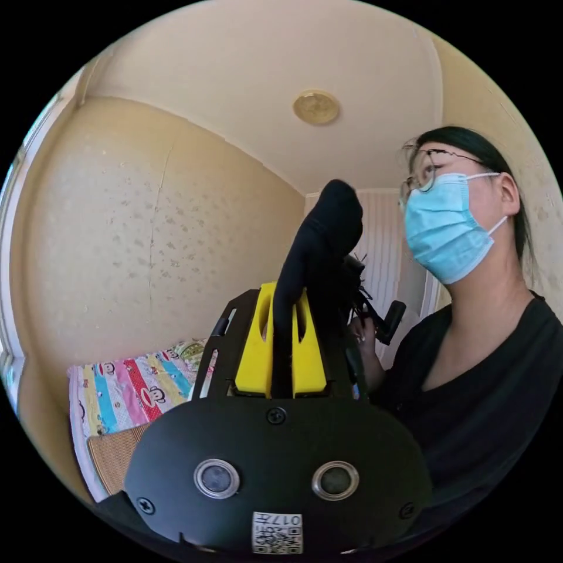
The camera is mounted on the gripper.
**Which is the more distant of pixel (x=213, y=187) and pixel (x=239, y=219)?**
Pixel (x=239, y=219)

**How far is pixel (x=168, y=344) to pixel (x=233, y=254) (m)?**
~1.43 m

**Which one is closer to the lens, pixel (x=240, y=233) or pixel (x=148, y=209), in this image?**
Pixel (x=148, y=209)

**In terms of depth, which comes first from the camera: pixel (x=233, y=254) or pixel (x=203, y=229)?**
Pixel (x=203, y=229)

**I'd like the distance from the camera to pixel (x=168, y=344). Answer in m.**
~1.59 m

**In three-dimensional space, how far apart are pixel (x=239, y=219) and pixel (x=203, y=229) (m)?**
~0.58 m

